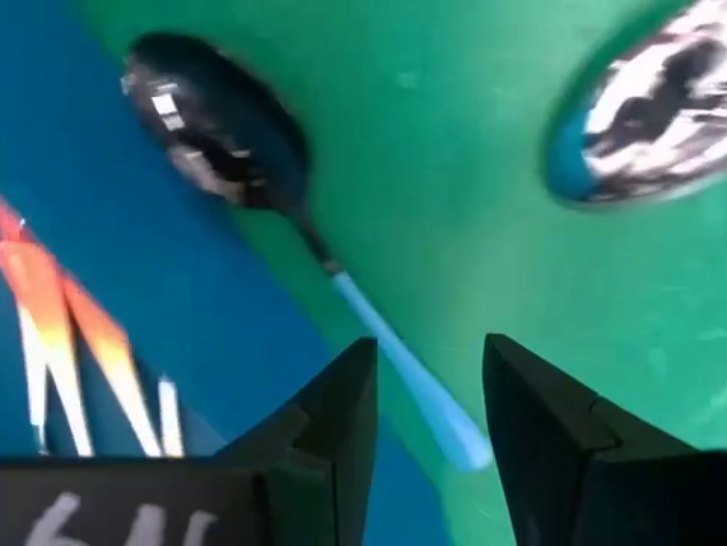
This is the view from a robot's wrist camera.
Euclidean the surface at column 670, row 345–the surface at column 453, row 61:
11.7 cm
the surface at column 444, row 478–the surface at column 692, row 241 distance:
12.5 cm
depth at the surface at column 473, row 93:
12.8 cm
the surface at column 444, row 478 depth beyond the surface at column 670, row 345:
3.5 cm
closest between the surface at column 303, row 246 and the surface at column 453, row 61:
the surface at column 453, row 61
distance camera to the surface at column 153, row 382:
18.0 cm
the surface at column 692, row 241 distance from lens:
14.3 cm
